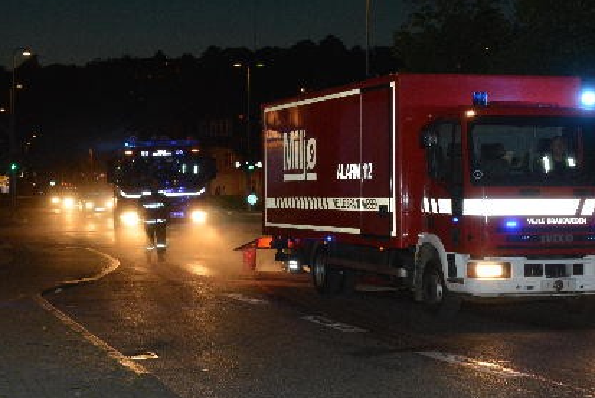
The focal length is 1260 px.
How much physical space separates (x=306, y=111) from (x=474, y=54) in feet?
95.2

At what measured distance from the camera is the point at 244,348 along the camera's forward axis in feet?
42.5

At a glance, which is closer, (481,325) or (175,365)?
(175,365)

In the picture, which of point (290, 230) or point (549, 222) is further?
point (290, 230)

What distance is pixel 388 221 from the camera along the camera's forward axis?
644 inches

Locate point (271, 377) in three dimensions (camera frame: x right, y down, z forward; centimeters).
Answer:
(-23, 154, 1095)

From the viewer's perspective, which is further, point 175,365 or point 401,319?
point 401,319

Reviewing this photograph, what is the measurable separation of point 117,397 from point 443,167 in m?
6.57

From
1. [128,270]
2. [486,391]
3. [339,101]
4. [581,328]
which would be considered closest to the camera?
[486,391]

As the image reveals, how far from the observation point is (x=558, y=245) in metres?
15.0

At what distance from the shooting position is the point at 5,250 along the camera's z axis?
1362 inches

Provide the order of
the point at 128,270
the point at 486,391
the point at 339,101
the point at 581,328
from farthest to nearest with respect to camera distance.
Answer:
the point at 128,270, the point at 339,101, the point at 581,328, the point at 486,391

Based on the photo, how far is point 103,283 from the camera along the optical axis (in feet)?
72.0

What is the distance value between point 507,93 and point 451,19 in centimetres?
3270

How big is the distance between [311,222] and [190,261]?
8.94m

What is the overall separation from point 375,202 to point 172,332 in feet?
12.0

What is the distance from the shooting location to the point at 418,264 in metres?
16.0

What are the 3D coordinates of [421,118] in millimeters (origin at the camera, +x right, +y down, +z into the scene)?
(1569, -1013, 15869)

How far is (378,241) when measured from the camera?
16798mm

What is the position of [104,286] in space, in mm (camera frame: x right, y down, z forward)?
(-3263, 1472, 21263)

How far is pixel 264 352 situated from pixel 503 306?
5.98 metres

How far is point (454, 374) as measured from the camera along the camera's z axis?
11.1 metres

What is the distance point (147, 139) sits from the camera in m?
48.0
